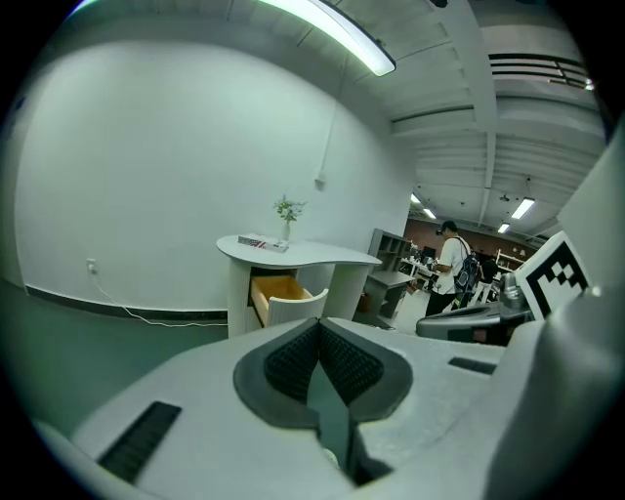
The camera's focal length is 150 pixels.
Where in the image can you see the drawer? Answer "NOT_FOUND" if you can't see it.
x=275, y=290
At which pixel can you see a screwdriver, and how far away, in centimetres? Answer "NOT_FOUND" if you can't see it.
NOT_FOUND
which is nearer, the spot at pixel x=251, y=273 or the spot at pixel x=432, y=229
The spot at pixel x=251, y=273.
